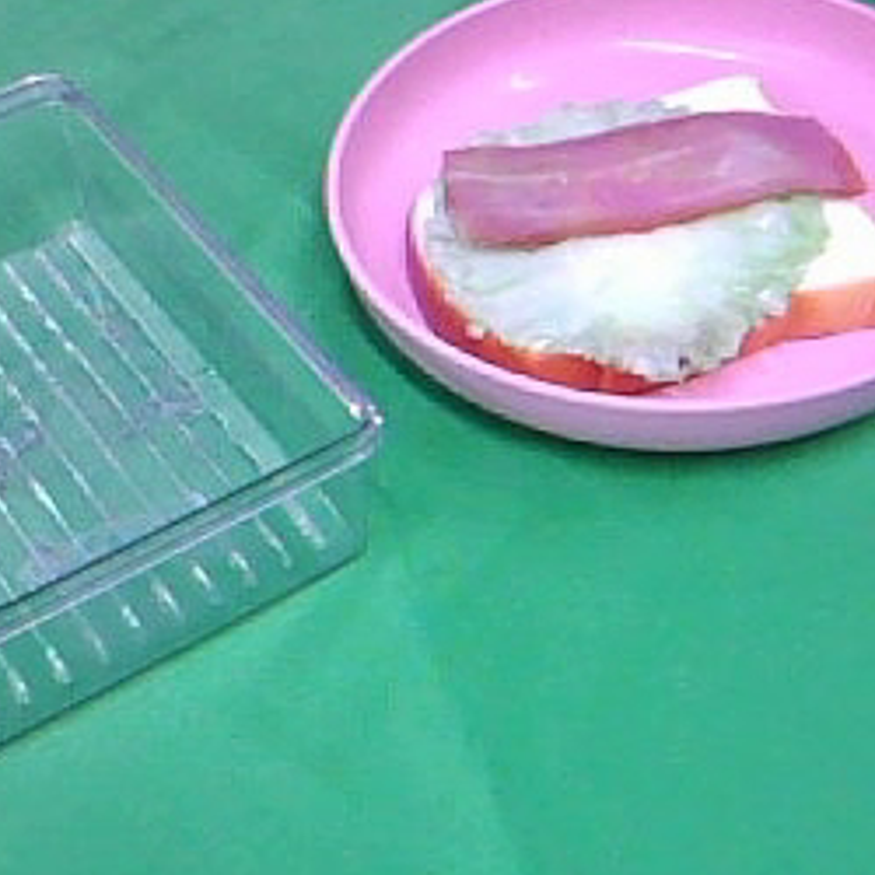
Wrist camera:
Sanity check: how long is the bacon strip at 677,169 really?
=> About 12.4 centimeters
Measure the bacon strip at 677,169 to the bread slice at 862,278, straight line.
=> About 6.5 centimeters
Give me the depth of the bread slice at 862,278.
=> About 49.7 centimeters
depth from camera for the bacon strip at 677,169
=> About 51.8 centimeters
